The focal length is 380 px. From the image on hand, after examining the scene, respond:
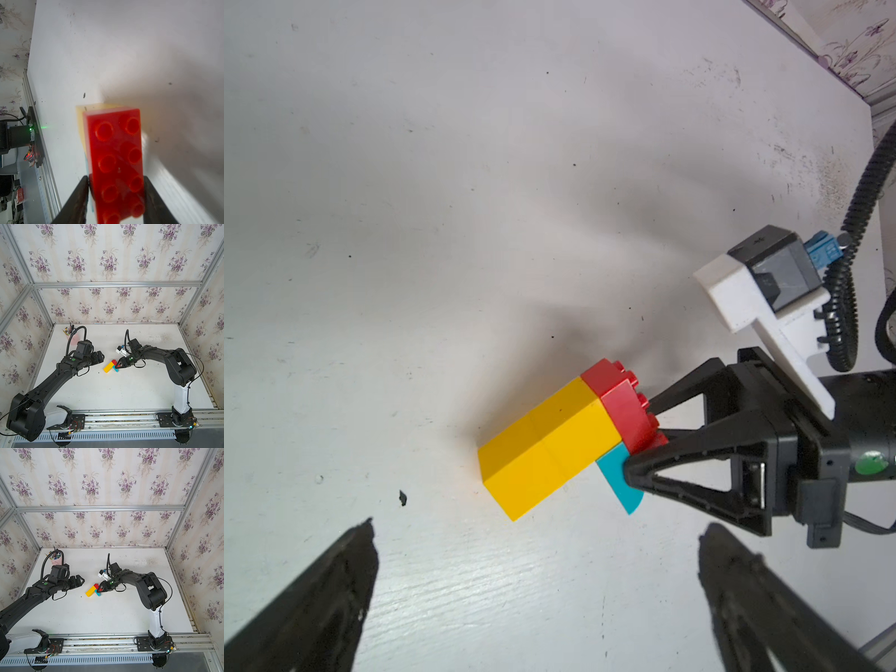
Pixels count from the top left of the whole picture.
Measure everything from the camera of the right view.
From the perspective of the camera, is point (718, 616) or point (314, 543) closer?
point (718, 616)

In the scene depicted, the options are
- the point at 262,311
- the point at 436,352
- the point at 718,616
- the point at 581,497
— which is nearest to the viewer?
the point at 718,616

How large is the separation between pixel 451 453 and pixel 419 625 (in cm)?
8.9

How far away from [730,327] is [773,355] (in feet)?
0.102

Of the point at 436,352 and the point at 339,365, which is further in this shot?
the point at 436,352

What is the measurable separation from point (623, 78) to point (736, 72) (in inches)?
7.34

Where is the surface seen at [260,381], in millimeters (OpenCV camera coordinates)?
(-149, 21, 178)

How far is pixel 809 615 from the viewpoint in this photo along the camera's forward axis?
0.224 feet

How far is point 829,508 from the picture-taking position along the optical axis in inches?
7.64

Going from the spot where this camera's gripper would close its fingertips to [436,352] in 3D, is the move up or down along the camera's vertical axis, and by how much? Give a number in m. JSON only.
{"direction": "up", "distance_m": 0.040}

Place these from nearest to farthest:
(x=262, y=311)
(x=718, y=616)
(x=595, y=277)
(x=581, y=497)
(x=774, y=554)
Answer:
(x=718, y=616) < (x=262, y=311) < (x=581, y=497) < (x=595, y=277) < (x=774, y=554)

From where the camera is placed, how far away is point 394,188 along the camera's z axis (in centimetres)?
22.0

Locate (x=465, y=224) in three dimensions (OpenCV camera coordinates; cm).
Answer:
(-6.2, -6.9, 24.2)

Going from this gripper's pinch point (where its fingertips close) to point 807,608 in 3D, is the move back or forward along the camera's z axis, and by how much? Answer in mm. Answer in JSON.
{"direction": "back", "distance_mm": 26}

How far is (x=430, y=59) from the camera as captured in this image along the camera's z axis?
23.8cm

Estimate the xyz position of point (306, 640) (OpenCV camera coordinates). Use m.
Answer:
(-0.047, 0.053, 0.067)

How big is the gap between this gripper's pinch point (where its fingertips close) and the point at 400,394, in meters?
0.147

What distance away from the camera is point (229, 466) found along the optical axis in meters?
0.170

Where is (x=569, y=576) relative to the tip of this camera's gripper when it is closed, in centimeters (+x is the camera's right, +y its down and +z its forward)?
(1.2, 10.8, 17.0)

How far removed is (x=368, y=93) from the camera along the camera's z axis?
0.215 m

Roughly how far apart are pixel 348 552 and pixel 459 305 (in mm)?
168

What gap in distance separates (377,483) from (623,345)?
196mm

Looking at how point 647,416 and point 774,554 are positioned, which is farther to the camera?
point 774,554

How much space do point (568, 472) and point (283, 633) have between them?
6.90 inches

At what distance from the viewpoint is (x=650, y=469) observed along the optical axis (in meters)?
0.230

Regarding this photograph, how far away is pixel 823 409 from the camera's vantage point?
20.0cm

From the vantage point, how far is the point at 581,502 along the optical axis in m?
0.275
